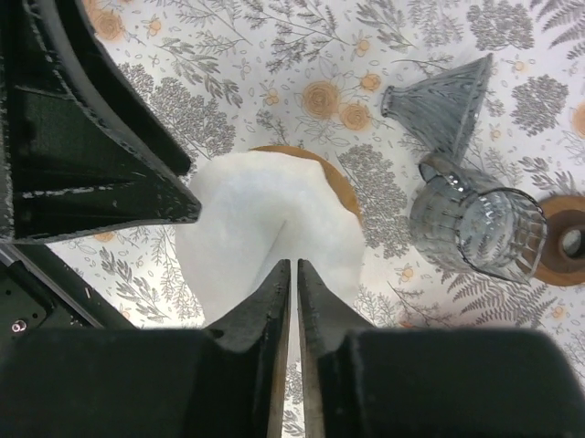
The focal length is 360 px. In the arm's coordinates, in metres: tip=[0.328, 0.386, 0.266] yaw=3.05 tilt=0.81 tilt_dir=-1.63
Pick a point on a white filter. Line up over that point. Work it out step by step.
White filter: pixel (271, 210)
Spot straight below the gripper: (295, 255)
Error right in the picture ≈ -0.013 m
Error up in the picture ≈ 0.024 m
Picture right, in the arm's axes = (cos(yaw), sin(yaw)) = (cos(3.05), sin(3.05)) = (-0.996, 0.091)
Picture up, in the arm's axes = (-sin(yaw), cos(yaw)) = (-0.091, -0.996)
Move = error right × picture right + error up × picture up = -0.013 × (-0.996, 0.091) + 0.024 × (-0.091, -0.996) = (0.011, -0.025) m
Target = tip + move = (0.328, 0.386) + (0.011, -0.025) = (0.339, 0.361) m
Distance to move = √(0.011² + (-0.025)²) = 0.027 m
Lined up to begin with (within 0.02 m)? 0.027 ≥ 0.02, so no
